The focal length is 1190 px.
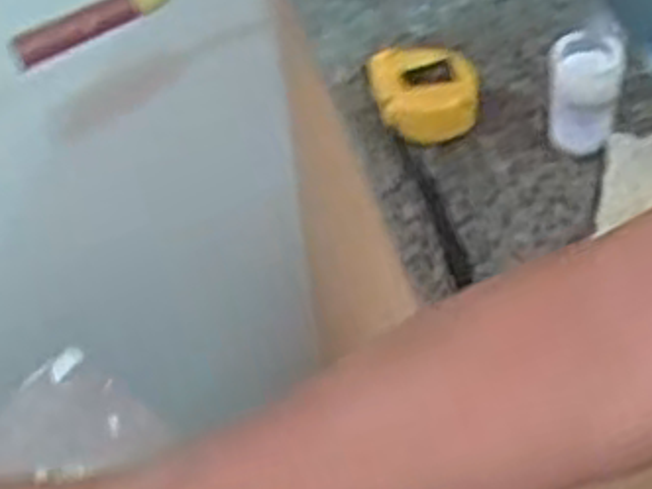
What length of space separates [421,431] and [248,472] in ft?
0.302

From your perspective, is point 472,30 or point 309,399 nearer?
point 309,399

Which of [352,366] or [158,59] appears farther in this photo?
[158,59]

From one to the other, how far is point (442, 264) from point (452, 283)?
0.042 ft

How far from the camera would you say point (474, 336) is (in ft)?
1.502

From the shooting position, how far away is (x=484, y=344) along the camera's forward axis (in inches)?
17.88

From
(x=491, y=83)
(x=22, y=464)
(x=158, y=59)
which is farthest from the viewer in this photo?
(x=158, y=59)

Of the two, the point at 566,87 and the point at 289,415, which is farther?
the point at 566,87

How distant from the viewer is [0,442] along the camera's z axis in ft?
3.095

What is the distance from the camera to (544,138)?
2.399 feet

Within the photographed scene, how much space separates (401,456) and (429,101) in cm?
30.5

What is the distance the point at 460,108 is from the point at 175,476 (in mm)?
299

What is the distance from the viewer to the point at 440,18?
812 mm

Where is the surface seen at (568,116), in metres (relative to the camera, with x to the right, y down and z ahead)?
(0.143, -0.075, 0.699)

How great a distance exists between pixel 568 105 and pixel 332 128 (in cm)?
20.7

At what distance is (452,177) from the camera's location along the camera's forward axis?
71.4 cm

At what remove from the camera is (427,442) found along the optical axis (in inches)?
18.26

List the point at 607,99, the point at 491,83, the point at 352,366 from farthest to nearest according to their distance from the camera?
1. the point at 491,83
2. the point at 607,99
3. the point at 352,366

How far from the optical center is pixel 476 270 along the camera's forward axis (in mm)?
672

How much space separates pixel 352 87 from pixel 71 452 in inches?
15.32

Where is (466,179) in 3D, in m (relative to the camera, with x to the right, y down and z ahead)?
(0.084, -0.039, 0.713)

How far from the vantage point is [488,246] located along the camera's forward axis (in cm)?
67.8

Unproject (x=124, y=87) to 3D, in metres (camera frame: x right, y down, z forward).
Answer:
(-0.194, -0.151, 1.147)
